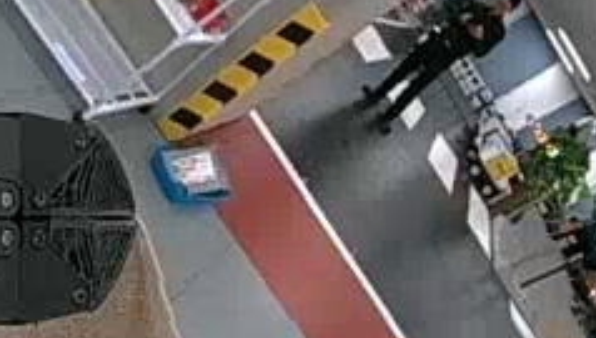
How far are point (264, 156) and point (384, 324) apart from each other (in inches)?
45.83

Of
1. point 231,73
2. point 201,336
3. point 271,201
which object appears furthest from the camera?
point 271,201

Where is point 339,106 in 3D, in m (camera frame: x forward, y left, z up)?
(4.637, -0.353, 0.520)

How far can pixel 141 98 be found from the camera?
210.6 cm

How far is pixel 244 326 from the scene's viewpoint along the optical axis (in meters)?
2.011

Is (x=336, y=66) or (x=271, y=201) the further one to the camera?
(x=336, y=66)

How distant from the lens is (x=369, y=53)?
23.008 feet

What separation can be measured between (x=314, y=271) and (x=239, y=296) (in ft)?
2.263

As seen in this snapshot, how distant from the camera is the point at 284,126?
134.39 inches

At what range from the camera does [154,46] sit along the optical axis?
217.2 centimetres

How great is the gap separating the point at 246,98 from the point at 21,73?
94.6cm

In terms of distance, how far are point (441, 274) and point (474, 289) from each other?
31.40 inches

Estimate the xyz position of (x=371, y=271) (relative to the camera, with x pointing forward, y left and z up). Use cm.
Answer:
(330.1, -45.8, -63.6)

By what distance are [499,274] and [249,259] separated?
4891 millimetres

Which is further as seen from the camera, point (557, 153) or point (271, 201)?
point (557, 153)

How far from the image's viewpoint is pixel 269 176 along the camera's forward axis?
2.853m

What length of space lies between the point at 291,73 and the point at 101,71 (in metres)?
0.891

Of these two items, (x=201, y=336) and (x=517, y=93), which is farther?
(x=517, y=93)

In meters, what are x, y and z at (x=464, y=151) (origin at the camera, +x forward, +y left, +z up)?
(8.949, -2.761, 0.282)

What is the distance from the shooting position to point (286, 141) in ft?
10.910

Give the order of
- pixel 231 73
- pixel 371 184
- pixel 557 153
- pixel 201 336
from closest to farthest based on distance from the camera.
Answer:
pixel 201 336
pixel 231 73
pixel 371 184
pixel 557 153

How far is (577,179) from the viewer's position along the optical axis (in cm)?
833.2

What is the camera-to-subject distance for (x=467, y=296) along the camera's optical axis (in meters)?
4.710
